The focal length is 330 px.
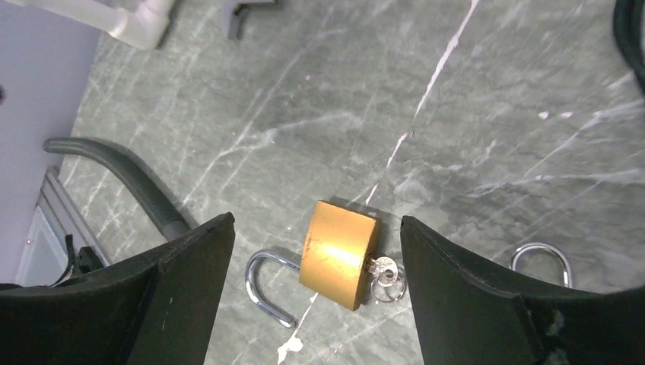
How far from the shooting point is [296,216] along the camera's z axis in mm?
275

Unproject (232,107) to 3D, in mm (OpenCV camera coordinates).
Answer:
(-95, -72, 325)

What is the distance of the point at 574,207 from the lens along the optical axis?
0.176 m

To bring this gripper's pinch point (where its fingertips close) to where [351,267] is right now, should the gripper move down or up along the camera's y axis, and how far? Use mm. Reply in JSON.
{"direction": "down", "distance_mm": 40}

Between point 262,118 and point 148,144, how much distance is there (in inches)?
7.42

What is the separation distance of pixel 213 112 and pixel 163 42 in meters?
0.140

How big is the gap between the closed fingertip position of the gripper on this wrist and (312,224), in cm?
9.6

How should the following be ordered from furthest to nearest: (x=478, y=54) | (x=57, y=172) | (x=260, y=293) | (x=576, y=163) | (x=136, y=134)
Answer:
(x=57, y=172) → (x=136, y=134) → (x=260, y=293) → (x=478, y=54) → (x=576, y=163)

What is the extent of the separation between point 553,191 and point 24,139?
0.691 meters

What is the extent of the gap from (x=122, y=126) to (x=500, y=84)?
45.0cm

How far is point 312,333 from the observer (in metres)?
0.259

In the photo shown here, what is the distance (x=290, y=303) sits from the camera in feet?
0.893

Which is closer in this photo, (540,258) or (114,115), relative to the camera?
(540,258)

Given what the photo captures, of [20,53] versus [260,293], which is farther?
[20,53]

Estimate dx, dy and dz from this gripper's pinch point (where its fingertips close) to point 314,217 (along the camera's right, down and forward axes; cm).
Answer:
(-0.5, 0.8, 9.4)

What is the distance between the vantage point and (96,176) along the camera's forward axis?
1.548 feet

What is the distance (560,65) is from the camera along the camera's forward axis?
0.183 meters

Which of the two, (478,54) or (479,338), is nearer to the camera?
(479,338)

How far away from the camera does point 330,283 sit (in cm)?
23.3

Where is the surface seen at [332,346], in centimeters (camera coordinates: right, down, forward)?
(0.3, 12.5, 24.8)

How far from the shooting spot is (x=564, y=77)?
0.182 meters

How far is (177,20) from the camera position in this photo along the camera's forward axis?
0.385 metres

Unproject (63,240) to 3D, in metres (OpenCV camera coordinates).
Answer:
(-0.411, 0.093, 0.507)

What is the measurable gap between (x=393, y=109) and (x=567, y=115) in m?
0.102

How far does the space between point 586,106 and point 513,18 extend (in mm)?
68

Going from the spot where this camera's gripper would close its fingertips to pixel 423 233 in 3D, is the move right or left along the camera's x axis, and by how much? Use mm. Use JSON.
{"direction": "right", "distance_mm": 39}

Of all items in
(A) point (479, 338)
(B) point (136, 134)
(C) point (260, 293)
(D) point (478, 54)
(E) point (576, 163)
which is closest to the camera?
(A) point (479, 338)
